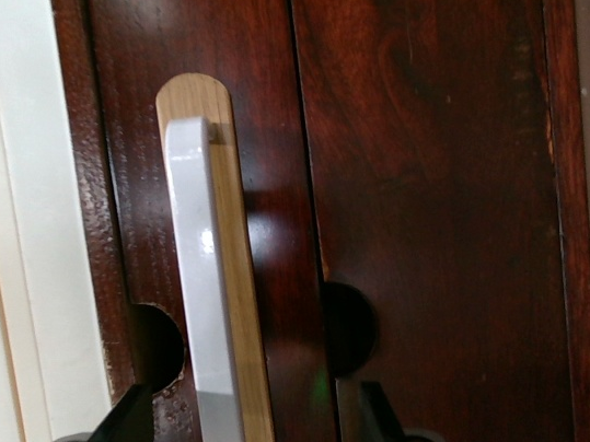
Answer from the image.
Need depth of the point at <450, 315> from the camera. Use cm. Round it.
Estimated at 18 cm.
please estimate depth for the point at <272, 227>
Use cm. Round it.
The point at <272, 227> sits about 17 cm away.
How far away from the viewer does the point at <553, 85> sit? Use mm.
Somewhere near 172 mm.
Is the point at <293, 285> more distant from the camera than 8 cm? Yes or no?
Yes.
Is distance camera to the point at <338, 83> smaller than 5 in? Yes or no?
No.
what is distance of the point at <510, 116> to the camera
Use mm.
Maybe 174 mm.
